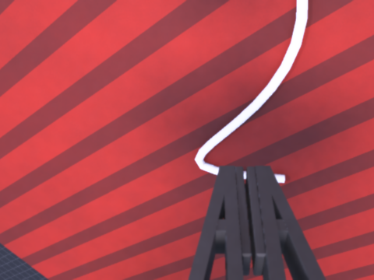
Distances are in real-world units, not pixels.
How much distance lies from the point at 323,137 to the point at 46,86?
0.648 ft

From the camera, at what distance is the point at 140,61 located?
254 millimetres

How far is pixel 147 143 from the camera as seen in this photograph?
0.962 feet

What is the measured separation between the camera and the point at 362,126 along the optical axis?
0.810ft

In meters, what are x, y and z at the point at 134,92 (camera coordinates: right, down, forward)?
(-0.036, -0.032, 0.269)

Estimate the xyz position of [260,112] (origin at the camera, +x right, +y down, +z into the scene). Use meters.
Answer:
(0.049, -0.019, 0.257)

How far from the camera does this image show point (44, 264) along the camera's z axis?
0.422 meters

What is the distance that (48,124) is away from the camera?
0.992ft

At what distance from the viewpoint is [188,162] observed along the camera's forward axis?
296 millimetres

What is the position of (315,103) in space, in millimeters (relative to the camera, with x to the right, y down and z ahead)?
(82, -24, 244)

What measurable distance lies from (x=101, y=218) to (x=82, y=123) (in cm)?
10.4

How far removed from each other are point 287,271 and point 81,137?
0.216 meters

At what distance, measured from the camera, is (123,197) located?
334 mm

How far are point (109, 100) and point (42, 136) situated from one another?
2.85 inches

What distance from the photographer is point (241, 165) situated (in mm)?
287

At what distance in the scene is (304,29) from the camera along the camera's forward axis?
0.704ft
